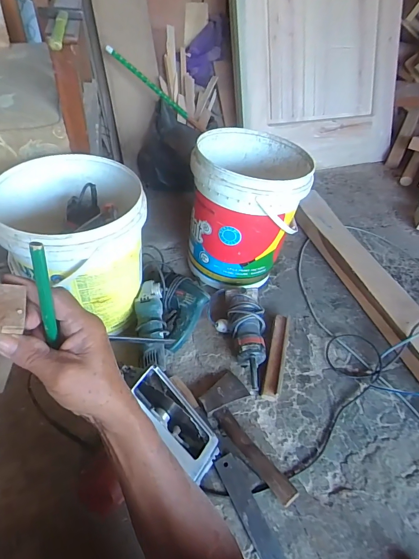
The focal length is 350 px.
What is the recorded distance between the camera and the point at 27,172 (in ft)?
2.505

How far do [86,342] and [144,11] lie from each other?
1.474 metres

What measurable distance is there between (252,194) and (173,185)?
1.921 feet

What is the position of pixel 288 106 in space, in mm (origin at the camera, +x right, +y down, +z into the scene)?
(321, -700, 1414)

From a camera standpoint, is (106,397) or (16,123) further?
(16,123)

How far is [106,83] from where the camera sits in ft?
4.396

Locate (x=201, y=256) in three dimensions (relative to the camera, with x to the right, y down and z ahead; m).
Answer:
(-0.023, -0.065, 0.984)

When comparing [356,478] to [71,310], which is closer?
[71,310]

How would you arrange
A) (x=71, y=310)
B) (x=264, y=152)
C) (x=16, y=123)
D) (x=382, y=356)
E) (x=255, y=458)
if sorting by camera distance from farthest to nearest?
(x=264, y=152) > (x=382, y=356) > (x=16, y=123) > (x=255, y=458) > (x=71, y=310)

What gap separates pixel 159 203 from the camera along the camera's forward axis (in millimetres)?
1333

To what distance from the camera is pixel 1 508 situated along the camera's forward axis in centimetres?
64.6

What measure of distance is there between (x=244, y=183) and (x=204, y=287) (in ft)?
1.191

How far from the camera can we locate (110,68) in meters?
1.301

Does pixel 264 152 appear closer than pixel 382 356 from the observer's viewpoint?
No

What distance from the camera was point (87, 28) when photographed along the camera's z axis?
4.204ft

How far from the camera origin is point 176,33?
135.5cm

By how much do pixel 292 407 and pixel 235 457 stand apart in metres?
0.188

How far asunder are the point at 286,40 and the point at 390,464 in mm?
1429

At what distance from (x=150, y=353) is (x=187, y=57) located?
1.209 metres

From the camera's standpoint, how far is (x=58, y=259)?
657 mm

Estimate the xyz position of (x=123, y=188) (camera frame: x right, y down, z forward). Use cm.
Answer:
(-20.9, -22.0, 84.5)

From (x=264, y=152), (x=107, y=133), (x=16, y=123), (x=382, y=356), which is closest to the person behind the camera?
(x=16, y=123)

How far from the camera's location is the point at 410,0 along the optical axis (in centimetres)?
168.6
